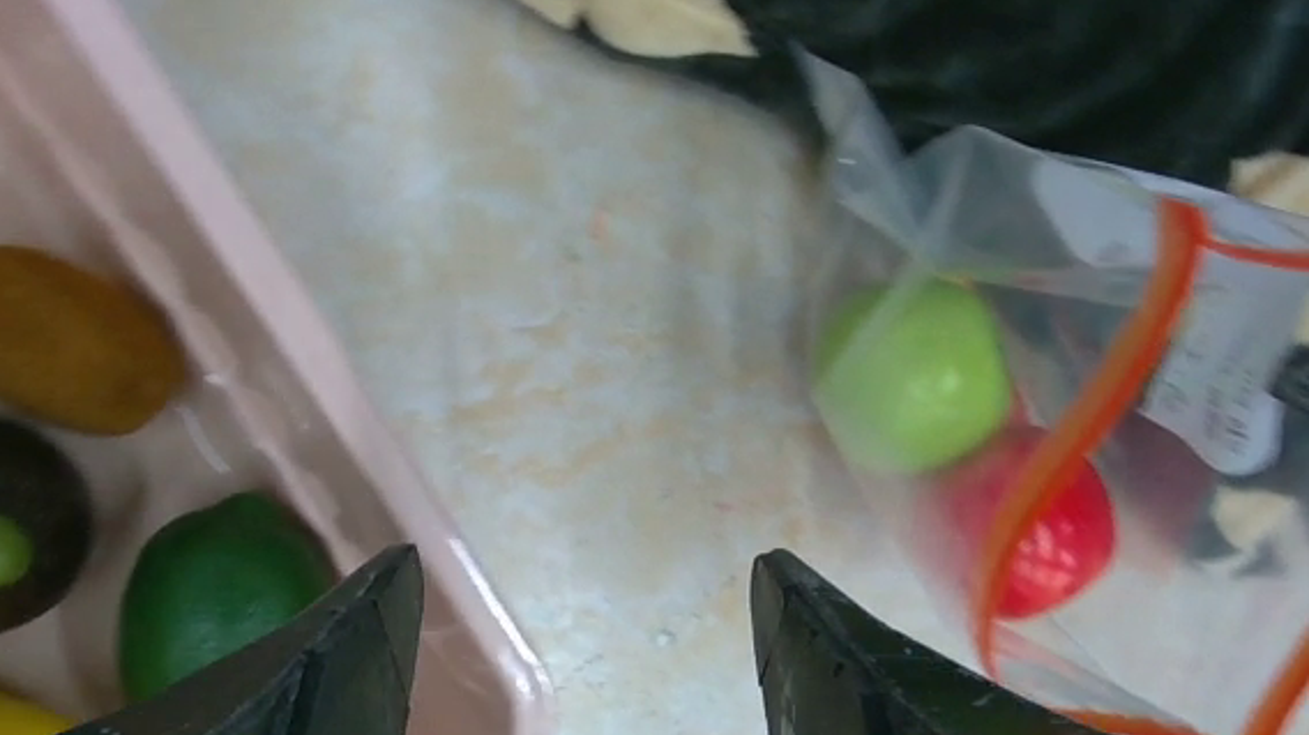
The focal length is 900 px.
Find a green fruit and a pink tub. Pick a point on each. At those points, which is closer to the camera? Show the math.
Green fruit: at (911, 388), depth ≈ 33.5 cm
Pink tub: at (5, 111), depth ≈ 30.3 cm
Depths: 30.3 < 33.5
Closer: pink tub
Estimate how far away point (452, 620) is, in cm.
23.0
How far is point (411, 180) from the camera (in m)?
0.365
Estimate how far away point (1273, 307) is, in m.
0.247
